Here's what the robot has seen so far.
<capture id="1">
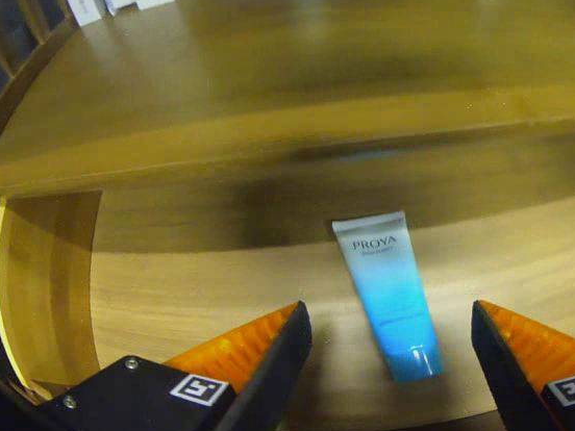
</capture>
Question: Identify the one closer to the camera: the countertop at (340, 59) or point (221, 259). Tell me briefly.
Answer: The countertop at (340, 59), by the look of it.

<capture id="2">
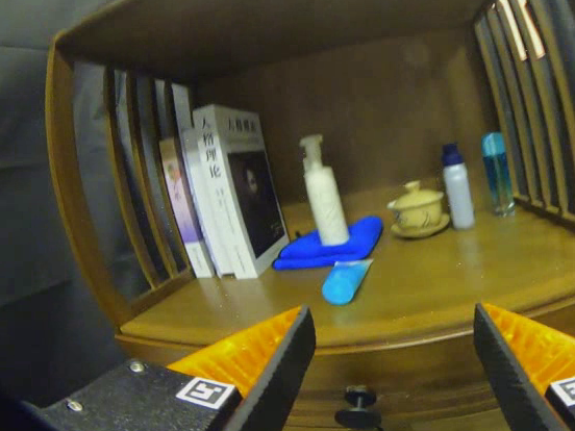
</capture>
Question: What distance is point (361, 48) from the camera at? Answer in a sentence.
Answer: I'd estimate 509mm.

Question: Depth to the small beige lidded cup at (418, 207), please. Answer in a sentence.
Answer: It's 428mm away.

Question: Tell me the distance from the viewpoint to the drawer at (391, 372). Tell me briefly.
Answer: Looks like 241mm.

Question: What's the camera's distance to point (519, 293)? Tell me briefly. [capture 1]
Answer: 177mm, roughly.

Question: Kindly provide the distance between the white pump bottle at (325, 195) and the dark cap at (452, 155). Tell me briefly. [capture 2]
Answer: About 187mm apart.

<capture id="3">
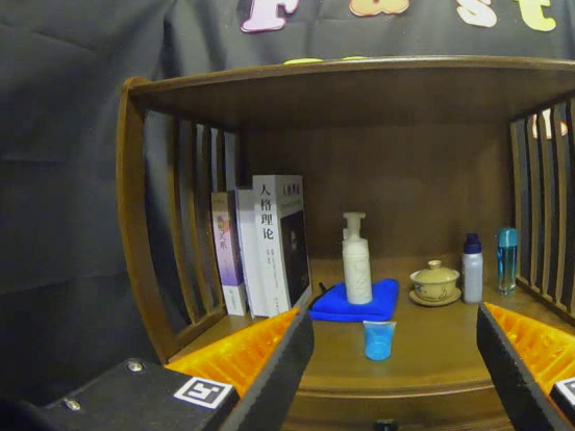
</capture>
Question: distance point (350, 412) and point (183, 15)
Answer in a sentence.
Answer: It's about 1488mm.

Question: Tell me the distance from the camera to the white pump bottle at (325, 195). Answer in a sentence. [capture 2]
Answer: The camera is 477mm from the white pump bottle at (325, 195).

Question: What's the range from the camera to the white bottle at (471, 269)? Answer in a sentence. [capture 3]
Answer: The camera is 480mm from the white bottle at (471, 269).

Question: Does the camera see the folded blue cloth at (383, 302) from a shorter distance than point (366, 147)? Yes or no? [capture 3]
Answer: Yes.

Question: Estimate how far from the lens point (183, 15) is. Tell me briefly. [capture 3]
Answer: 1121mm, roughly.

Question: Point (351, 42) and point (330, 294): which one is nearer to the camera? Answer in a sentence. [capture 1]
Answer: Point (351, 42) is closest.

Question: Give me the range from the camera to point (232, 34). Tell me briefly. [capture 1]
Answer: About 170mm.

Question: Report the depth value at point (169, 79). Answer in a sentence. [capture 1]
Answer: Point (169, 79) sits about 162mm away.

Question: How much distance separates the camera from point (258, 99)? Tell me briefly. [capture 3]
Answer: 399mm, roughly.

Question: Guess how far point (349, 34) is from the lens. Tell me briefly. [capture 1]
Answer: Maybe 150mm.

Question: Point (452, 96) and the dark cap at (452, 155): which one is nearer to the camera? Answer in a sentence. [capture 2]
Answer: I'd say the dark cap at (452, 155).

